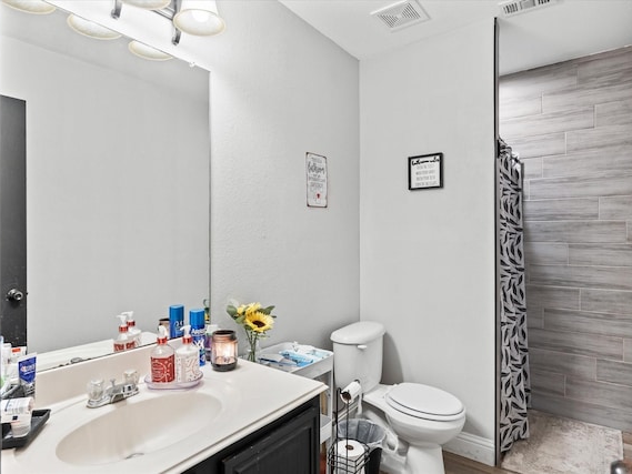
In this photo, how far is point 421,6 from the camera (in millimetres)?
2173

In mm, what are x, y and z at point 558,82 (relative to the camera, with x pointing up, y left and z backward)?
(1122, -1756, -2895)

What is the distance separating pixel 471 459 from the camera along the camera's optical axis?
232 centimetres

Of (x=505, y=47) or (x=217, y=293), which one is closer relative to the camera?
(x=217, y=293)

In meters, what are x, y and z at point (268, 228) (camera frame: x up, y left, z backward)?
(0.05, 0.25, -2.03)

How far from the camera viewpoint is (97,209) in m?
1.31

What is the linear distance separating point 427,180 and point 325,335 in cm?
118

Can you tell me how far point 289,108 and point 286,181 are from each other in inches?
16.4

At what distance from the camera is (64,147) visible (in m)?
1.23

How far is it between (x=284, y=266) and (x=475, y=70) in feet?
5.37

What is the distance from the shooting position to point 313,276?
235cm

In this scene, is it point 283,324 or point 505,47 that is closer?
point 283,324

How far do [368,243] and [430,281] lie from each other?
0.50 meters

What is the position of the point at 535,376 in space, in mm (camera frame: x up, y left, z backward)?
(-1046, -1642, -2976)

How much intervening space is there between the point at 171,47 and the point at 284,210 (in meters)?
0.94

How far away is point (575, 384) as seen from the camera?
9.28 feet

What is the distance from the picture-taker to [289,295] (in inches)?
85.1

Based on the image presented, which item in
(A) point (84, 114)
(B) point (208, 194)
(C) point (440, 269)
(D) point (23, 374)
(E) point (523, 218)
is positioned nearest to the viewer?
(D) point (23, 374)

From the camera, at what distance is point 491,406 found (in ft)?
7.52

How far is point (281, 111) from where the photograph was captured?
213 cm

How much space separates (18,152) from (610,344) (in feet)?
11.3

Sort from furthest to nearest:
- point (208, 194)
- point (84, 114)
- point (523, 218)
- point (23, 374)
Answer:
point (523, 218) → point (208, 194) → point (84, 114) → point (23, 374)

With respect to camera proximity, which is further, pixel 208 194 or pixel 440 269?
pixel 440 269
